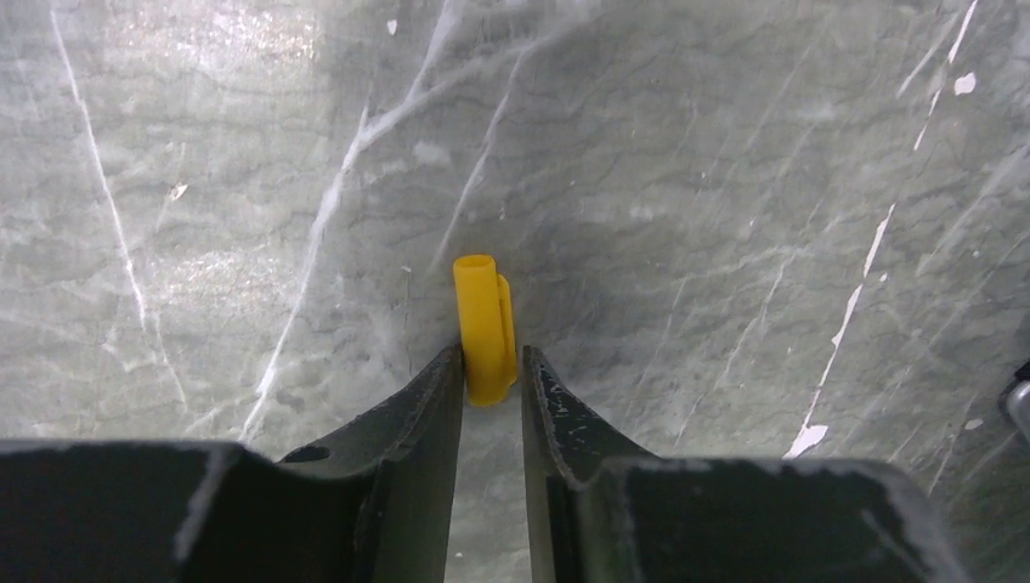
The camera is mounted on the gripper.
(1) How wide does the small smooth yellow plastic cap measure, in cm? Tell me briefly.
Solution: Close to 1.5 centimetres.
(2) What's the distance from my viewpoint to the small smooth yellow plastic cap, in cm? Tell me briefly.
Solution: 14.1 centimetres.
